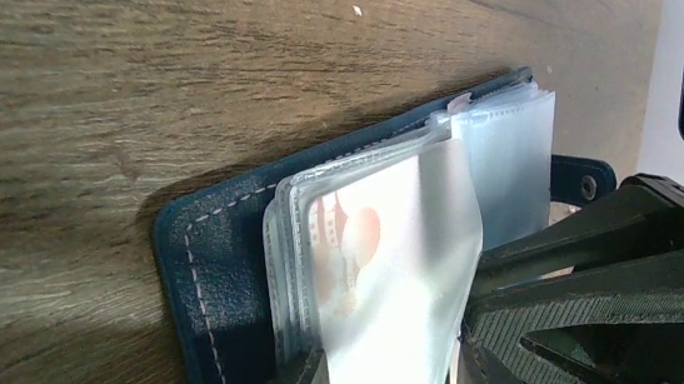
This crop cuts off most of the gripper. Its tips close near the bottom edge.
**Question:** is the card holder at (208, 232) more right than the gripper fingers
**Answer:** Nope.

